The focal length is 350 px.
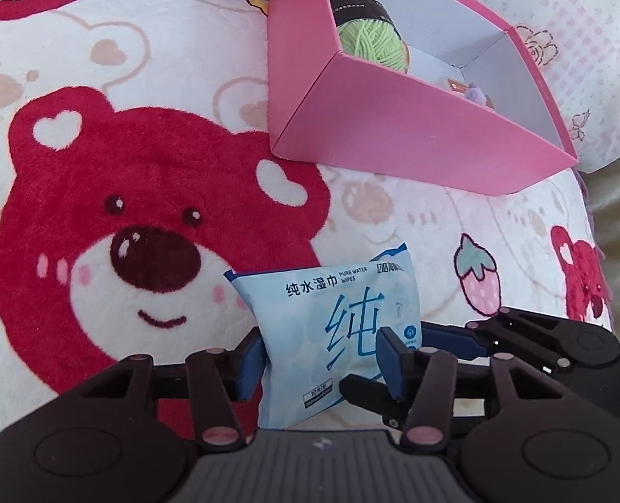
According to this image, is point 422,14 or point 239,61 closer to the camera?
point 239,61

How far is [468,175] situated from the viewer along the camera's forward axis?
29.8cm

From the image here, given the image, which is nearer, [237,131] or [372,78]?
[372,78]

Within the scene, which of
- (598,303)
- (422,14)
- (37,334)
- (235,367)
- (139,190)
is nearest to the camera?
(235,367)

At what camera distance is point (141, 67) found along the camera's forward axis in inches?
8.64

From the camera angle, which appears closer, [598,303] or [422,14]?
[422,14]

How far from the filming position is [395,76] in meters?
0.167

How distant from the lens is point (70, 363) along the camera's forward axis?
150 millimetres

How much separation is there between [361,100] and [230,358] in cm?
15.7

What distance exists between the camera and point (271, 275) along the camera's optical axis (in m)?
0.149

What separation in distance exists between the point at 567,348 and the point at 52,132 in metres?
0.343

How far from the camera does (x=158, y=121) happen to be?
215 mm

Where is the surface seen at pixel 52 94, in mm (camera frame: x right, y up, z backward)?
(-190, 116, -184)

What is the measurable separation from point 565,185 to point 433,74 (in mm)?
307

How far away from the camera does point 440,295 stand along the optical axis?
0.908 feet

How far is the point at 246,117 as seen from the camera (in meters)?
0.246

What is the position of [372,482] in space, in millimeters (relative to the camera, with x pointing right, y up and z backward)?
(10, -37, -46)

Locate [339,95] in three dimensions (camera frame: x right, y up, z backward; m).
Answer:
(0.016, 0.089, -0.183)

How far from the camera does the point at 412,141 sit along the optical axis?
0.772ft

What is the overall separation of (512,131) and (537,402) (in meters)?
0.225

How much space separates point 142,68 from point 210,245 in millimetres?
155

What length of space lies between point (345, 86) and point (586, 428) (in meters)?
0.185

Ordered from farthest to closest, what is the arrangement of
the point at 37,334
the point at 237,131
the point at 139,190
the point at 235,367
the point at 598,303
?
the point at 598,303, the point at 237,131, the point at 139,190, the point at 37,334, the point at 235,367
